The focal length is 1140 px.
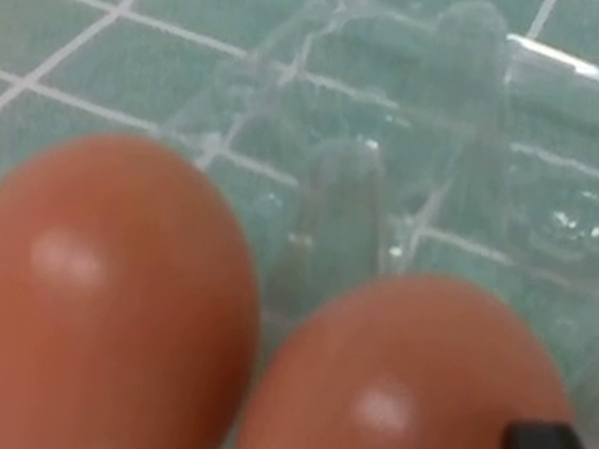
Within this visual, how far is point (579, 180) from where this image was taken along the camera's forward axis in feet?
0.836

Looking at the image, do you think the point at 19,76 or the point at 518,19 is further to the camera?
the point at 518,19

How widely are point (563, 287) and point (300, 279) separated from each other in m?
0.054

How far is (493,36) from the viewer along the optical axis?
0.298m

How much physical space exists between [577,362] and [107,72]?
12.5cm

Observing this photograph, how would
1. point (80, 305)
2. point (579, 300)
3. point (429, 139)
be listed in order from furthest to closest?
point (429, 139), point (579, 300), point (80, 305)

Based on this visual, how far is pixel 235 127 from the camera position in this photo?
0.254 metres

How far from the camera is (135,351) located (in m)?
0.147

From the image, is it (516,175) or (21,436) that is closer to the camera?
(21,436)

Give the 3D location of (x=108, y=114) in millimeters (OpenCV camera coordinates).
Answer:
(-42, -24, 252)

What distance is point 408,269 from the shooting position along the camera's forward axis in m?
0.226

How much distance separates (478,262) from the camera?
0.230 meters

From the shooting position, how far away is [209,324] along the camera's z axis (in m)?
0.151

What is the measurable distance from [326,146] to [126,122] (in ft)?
0.145

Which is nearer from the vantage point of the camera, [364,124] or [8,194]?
[8,194]

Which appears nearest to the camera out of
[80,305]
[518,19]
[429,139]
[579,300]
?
[80,305]

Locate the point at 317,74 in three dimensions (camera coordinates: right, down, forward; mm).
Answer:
(4, -36, 275)

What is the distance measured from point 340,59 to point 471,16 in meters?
0.046

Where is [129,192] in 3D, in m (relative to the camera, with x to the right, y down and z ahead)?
(-0.023, -0.004, 0.152)

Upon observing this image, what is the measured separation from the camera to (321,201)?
238 mm

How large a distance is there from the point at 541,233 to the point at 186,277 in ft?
0.363

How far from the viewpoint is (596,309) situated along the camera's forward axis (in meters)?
0.224

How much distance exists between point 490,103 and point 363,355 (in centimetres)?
15.3
